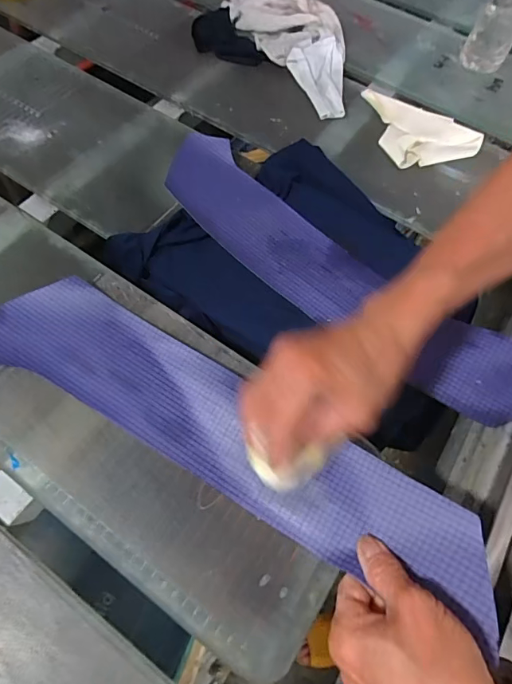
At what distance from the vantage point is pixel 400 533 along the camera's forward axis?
324 millimetres

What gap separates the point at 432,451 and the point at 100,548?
0.338 metres

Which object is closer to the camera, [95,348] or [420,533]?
[420,533]

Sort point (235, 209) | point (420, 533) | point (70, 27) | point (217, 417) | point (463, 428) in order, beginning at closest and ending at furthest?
point (420, 533) → point (217, 417) → point (463, 428) → point (235, 209) → point (70, 27)

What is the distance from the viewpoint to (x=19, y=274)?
42.4cm

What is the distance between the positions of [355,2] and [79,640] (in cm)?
89.3

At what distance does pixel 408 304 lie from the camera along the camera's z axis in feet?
1.010

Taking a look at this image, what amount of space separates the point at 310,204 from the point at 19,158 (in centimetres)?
34.3

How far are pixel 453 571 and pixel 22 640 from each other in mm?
290

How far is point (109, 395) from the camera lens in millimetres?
384

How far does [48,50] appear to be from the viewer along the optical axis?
1.939 ft

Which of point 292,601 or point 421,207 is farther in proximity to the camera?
point 421,207

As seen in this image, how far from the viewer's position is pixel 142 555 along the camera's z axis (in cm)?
33.8

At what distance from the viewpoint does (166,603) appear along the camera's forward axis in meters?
0.330

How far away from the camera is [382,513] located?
1.096 feet

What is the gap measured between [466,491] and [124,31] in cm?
72.8

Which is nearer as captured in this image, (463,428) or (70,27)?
(463,428)

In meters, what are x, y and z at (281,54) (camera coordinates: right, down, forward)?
(0.035, -0.396, 0.590)

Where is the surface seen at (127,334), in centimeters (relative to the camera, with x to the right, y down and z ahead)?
(-12.0, -0.8, 40.9)

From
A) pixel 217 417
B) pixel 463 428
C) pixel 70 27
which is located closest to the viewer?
pixel 217 417

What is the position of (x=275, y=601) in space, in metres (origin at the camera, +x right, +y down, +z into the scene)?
(0.013, 0.186, 0.333)

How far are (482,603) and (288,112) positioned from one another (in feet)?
1.794

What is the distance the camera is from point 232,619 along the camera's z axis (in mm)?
324
